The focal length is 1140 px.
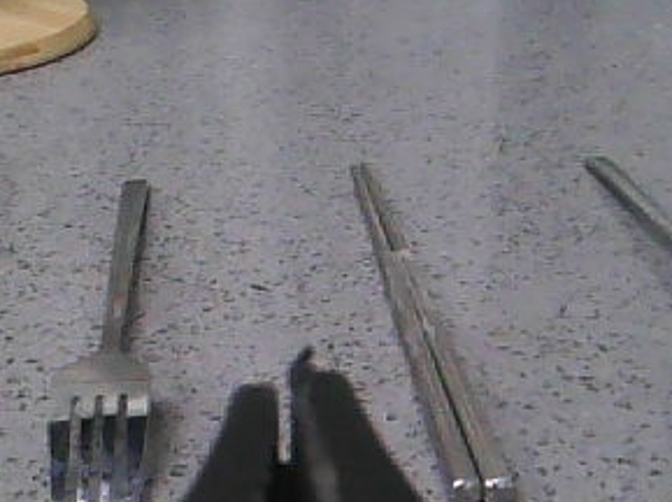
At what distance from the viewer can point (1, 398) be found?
294 mm

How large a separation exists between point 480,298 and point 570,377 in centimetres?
4.4

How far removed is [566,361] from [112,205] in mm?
169

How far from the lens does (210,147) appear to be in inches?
17.56

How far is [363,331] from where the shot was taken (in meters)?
0.33

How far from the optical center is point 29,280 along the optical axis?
13.74 inches

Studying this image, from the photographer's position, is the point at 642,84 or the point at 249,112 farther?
the point at 642,84

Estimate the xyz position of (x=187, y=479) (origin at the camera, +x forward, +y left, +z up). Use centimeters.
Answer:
(26.7, 3.4, -5.2)

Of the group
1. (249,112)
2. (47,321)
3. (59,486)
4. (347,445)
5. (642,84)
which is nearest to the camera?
(347,445)

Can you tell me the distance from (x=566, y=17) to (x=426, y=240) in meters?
0.28

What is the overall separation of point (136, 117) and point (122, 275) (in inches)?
5.78

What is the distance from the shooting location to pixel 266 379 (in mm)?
304

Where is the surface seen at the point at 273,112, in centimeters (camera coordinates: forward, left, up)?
(48.1, 2.7, 5.8)

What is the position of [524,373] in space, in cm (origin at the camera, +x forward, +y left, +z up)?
(30.8, -4.9, -3.2)

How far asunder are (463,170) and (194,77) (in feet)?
0.52

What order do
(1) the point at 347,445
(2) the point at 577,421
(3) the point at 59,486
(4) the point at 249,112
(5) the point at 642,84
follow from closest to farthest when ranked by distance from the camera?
(1) the point at 347,445
(3) the point at 59,486
(2) the point at 577,421
(4) the point at 249,112
(5) the point at 642,84

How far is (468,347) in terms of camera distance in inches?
12.57

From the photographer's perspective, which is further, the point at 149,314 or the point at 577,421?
the point at 149,314

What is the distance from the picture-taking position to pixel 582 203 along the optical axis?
0.40 m

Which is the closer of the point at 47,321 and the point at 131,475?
the point at 131,475

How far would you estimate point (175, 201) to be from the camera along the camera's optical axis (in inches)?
15.82

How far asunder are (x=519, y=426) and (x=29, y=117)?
276mm

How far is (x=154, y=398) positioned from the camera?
0.30 meters
